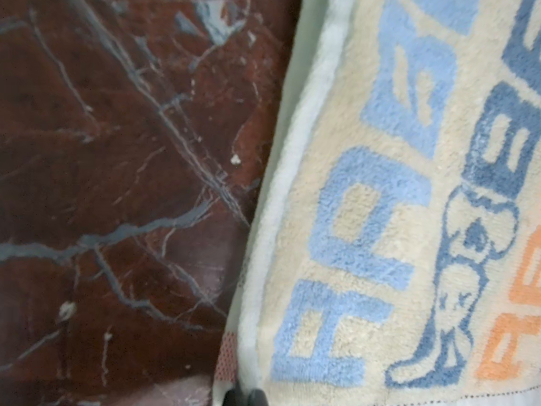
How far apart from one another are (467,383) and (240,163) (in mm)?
155

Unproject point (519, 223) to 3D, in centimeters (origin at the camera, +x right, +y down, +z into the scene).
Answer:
(10.7, 0.9, 14.7)

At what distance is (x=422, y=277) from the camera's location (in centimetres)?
12.5

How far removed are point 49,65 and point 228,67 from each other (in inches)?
1.62

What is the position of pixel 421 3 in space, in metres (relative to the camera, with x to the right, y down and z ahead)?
(0.043, -0.054, 0.100)

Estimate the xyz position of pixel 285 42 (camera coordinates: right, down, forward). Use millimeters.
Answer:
(4, -41, 92)

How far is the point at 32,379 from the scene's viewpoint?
77 mm

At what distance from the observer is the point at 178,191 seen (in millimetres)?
86

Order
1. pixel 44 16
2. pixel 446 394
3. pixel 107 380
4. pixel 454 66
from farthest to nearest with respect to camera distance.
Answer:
1. pixel 446 394
2. pixel 454 66
3. pixel 107 380
4. pixel 44 16

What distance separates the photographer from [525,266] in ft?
0.517

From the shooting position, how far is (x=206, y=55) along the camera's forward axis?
83 millimetres

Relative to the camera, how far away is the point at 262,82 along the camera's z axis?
9.1 cm

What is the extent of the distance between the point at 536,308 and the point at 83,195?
21.3 cm

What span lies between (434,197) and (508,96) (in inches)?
1.77

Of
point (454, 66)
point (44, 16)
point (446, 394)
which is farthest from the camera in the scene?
point (446, 394)

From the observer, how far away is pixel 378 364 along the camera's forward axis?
0.126m

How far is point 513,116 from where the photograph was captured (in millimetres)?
130

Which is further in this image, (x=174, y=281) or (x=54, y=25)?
(x=174, y=281)

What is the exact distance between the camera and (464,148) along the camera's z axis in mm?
121

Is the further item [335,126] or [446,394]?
[446,394]

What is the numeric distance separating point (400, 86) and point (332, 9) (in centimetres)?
3.0

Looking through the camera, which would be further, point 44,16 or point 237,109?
point 237,109
